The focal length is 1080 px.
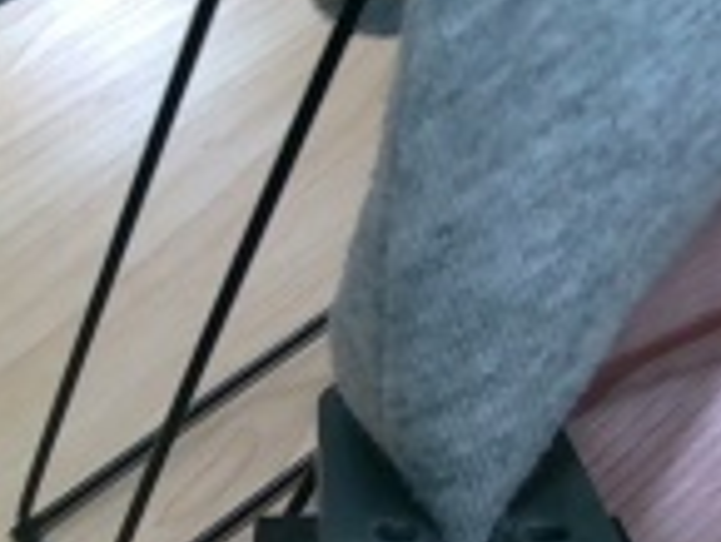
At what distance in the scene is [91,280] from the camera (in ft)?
0.999

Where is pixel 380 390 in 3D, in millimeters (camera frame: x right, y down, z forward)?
(2, 10, 89)

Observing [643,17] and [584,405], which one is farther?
[584,405]

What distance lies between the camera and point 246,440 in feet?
0.899

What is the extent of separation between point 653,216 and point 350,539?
34 mm

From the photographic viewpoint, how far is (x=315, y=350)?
29.5 cm

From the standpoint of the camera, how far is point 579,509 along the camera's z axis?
0.082 metres

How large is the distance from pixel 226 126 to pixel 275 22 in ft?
0.182

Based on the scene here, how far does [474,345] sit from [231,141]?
10.60 inches

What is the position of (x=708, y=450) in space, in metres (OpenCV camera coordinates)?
(0.035, 0.018, 0.110)

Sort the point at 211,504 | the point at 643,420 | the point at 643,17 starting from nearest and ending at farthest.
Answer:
the point at 643,17, the point at 643,420, the point at 211,504

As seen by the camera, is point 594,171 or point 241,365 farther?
point 241,365

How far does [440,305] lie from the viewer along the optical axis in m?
0.085

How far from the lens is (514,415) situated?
0.281 ft

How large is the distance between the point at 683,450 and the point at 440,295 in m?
0.036

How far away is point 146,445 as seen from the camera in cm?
26.9

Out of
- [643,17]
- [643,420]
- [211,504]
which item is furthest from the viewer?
[211,504]

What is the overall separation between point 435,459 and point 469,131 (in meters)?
0.026

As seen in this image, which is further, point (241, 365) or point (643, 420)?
point (241, 365)

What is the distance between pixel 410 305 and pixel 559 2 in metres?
0.025

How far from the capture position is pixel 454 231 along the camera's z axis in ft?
0.275

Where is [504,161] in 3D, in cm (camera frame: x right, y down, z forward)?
(1.1, -0.8, 8.3)

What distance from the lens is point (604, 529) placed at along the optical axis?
0.260 ft
